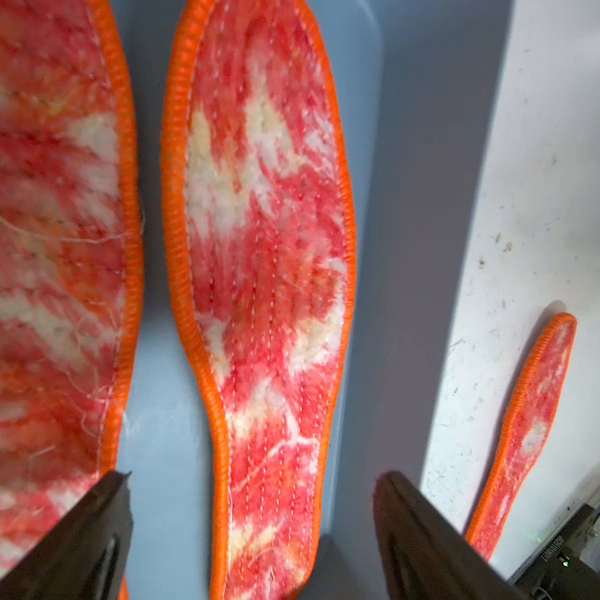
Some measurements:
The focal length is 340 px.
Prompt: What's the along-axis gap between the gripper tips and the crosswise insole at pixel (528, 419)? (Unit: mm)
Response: roughly 130 millimeters

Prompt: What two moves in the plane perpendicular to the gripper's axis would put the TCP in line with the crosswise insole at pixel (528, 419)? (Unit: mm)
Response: 213 millimeters right, 108 millimeters down

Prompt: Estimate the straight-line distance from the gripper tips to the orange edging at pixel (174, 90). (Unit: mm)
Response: roughly 102 millimeters

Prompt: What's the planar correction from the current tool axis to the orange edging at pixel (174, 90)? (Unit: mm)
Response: 20 millimeters left, 94 millimeters up

